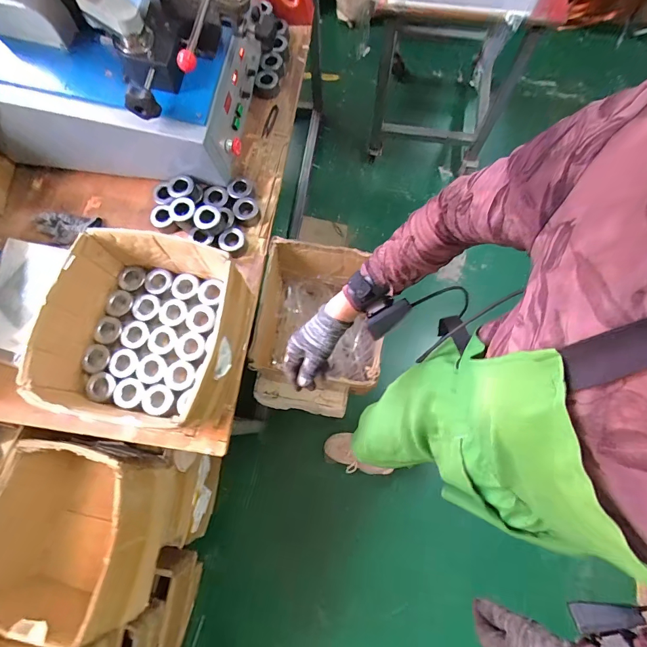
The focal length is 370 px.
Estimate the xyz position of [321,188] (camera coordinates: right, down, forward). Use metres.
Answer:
(-0.010, -0.589, 1.625)

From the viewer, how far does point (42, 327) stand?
68.5 centimetres

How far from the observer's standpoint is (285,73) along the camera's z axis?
100.5 cm

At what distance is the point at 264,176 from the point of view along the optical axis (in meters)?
0.942

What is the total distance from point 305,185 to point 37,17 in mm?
1022

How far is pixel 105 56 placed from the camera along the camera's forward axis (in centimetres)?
81.2

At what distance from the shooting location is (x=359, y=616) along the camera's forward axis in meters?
1.258

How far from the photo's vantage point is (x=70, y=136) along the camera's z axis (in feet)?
2.659

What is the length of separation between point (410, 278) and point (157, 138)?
0.634m

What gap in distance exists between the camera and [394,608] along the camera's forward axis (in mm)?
1273

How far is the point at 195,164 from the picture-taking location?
851 millimetres

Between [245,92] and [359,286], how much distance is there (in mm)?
710

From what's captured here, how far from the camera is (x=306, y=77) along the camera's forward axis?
160.8cm

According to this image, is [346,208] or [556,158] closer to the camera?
[556,158]

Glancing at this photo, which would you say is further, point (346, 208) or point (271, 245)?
point (346, 208)

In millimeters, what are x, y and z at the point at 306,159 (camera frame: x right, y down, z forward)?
(-71, -700, 1586)

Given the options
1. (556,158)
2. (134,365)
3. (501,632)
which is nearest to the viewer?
(556,158)

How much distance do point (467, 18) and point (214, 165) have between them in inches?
33.57

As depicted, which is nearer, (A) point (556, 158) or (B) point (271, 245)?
(A) point (556, 158)

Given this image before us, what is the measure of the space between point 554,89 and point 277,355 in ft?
6.057

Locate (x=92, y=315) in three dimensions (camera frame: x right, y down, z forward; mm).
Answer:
(-483, -17, 779)

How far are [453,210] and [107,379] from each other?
732mm

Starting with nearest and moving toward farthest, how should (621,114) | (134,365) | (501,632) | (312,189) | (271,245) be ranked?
(621,114)
(501,632)
(134,365)
(271,245)
(312,189)
